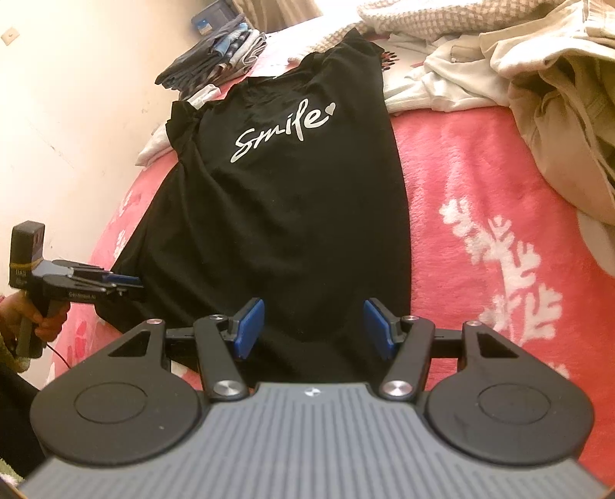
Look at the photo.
More than 0.5 metres between the camera and pixel [278, 147]? (Y/N) -> N
I want to know how far pixel [491, 169] is from the camera. -> 0.200 metres
Which is at less depth: pixel [481, 276] or pixel [97, 174]? -> Pixel [481, 276]
Nearer to camera: pixel [133, 106], or pixel [485, 70]? -> Pixel [485, 70]
I'd like the distance from the camera to pixel [412, 260]. -> 0.199 metres
What's the straight distance from pixel [481, 276] over to pixel [485, 70]? -> 0.239 metres
